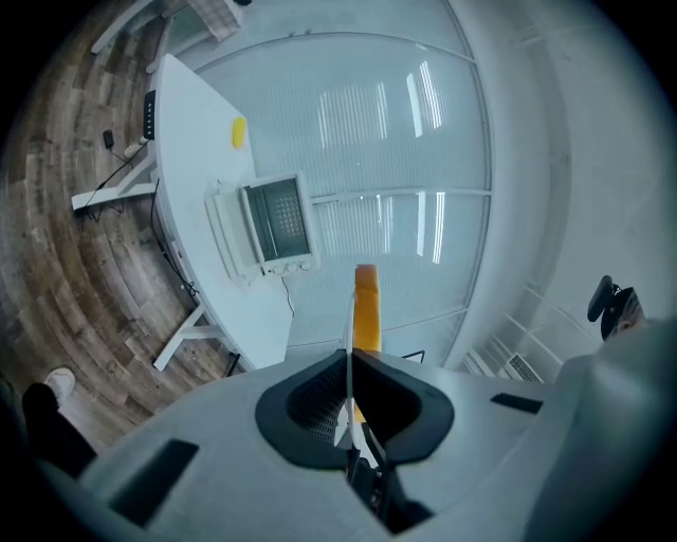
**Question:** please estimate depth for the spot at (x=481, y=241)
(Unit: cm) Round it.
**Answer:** I'd estimate 106 cm.

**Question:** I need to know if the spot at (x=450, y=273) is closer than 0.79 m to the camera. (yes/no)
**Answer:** No

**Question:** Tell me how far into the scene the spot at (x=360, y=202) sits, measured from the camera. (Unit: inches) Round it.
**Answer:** Roughly 34 in.

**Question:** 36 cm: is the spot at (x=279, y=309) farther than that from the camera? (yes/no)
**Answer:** Yes

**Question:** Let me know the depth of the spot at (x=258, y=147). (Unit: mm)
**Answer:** Roughly 668 mm.

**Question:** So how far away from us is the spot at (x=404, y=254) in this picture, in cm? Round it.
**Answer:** Roughly 104 cm from the viewpoint.

